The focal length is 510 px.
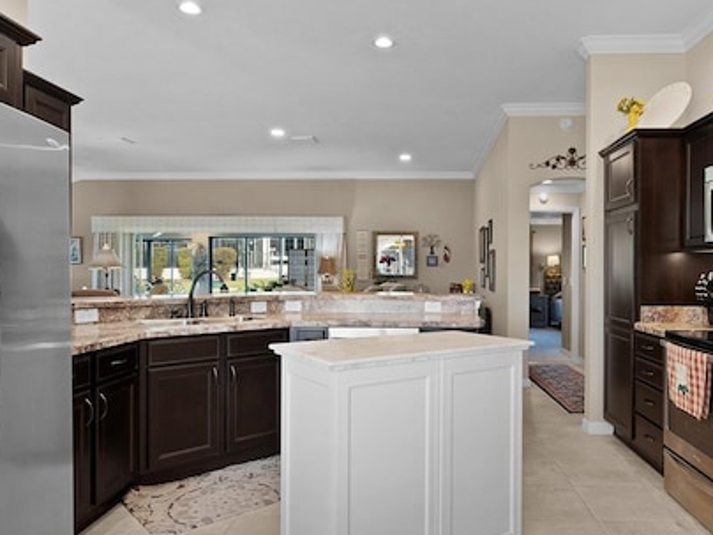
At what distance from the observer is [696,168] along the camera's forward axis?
3092 mm

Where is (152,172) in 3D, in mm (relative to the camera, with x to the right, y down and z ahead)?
(-3307, -1559, 8991)

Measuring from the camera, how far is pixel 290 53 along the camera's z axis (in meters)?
4.20

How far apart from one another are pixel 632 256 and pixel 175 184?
7775mm

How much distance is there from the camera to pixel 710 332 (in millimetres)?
2592

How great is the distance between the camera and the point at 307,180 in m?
8.87

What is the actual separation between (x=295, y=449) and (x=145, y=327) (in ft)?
6.09

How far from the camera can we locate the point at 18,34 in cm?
219

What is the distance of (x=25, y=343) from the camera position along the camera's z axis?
1.77 metres

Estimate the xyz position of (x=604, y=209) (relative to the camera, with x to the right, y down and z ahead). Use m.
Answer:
(1.91, -0.45, 3.76)

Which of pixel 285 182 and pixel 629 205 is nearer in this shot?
pixel 629 205

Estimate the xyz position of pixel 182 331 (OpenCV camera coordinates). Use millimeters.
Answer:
(-1023, 387, 3207)

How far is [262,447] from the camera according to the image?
3520 millimetres

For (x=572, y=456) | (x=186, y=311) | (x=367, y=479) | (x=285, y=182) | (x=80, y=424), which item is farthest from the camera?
(x=285, y=182)

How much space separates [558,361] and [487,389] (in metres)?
5.77

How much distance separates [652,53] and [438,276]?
5218 mm

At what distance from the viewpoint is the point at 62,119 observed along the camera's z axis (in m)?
2.82

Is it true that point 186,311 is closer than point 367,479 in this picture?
No

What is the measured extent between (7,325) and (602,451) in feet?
11.2

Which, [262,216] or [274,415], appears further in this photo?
[262,216]

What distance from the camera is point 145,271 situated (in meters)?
9.40

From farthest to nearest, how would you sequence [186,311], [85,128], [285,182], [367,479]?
1. [285,182]
2. [85,128]
3. [186,311]
4. [367,479]

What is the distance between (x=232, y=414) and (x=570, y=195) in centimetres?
649
